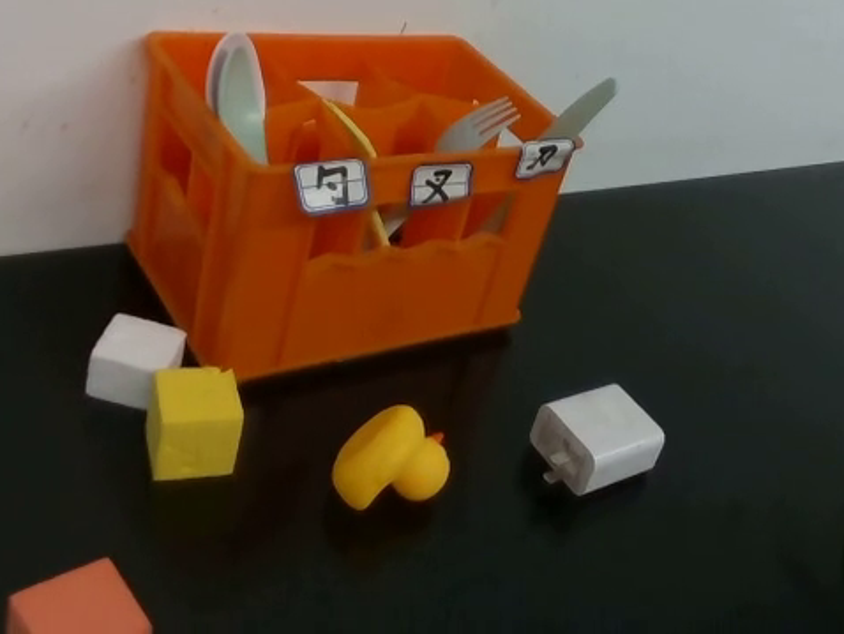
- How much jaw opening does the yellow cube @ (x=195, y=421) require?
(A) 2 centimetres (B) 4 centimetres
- (B) 4 centimetres
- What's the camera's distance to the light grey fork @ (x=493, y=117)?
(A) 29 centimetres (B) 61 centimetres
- (B) 61 centimetres
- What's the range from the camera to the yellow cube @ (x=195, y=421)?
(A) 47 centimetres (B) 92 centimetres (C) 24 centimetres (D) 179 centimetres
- (A) 47 centimetres
